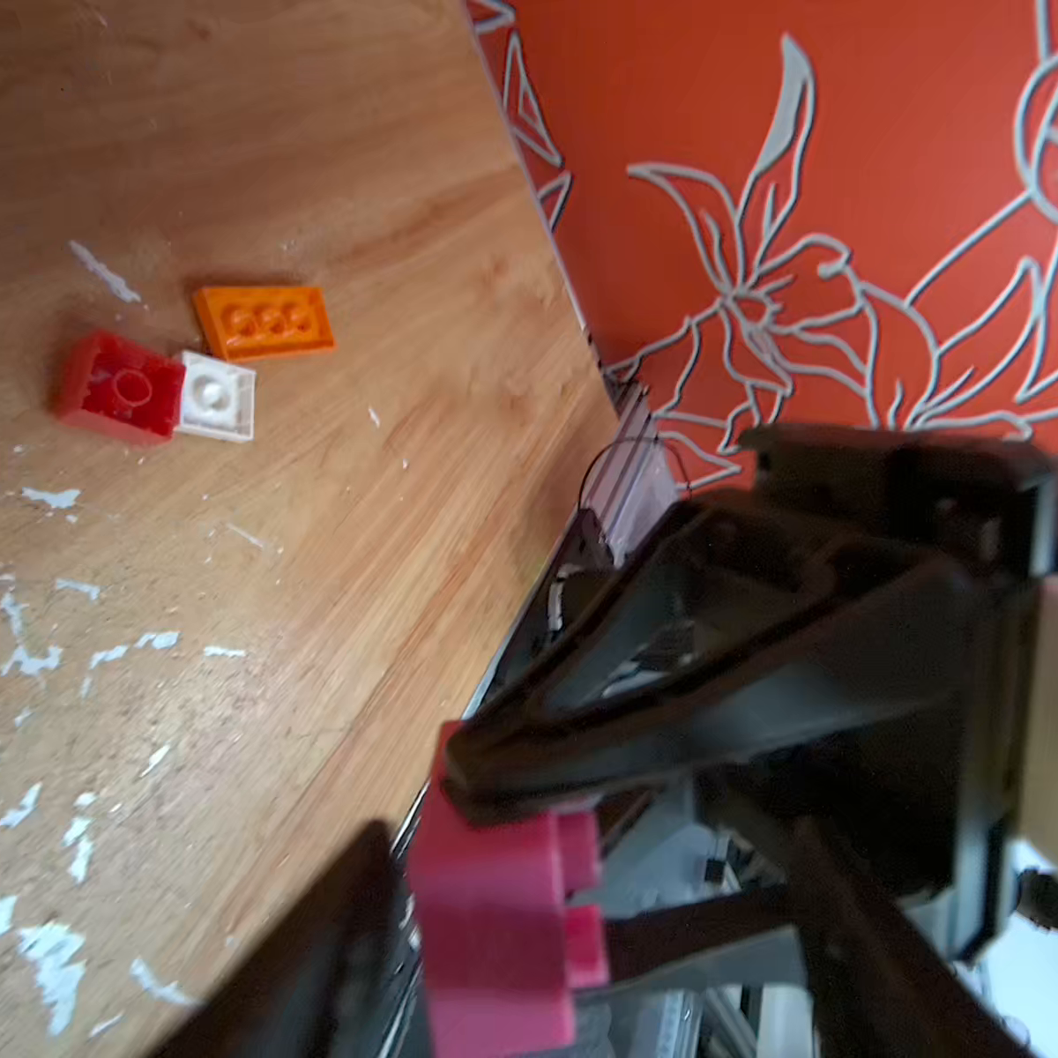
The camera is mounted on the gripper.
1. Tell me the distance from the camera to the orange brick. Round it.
About 29 centimeters.
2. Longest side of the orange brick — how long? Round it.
It comes to about 6 centimeters.
